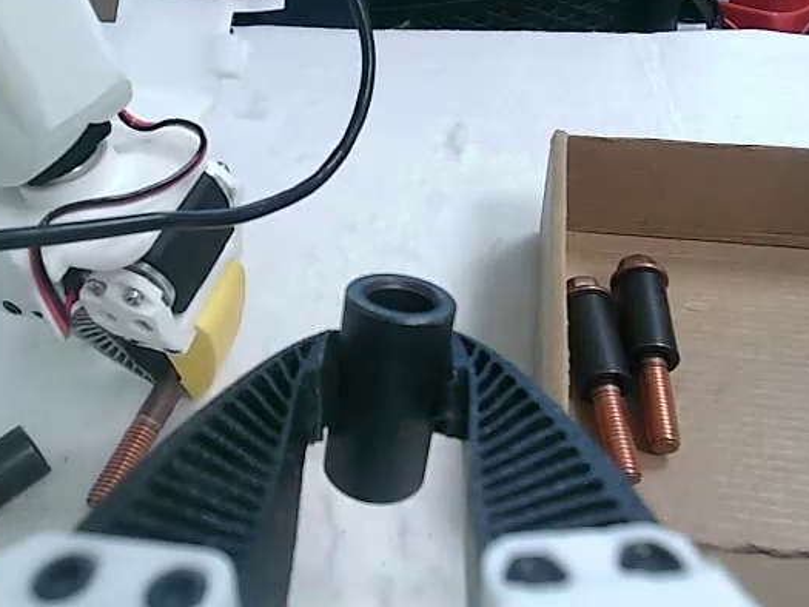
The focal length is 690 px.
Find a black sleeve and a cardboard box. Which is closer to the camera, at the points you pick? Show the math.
Black sleeve: at (395, 407), depth ≈ 12.7 cm
Cardboard box: at (706, 184), depth ≈ 28.9 cm
Comparison: 12.7 < 28.9
Answer: black sleeve
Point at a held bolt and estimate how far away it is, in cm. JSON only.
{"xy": [137, 436], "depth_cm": 22.6}
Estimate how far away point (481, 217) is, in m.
0.327
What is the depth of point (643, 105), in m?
0.405
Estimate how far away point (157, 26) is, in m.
0.204
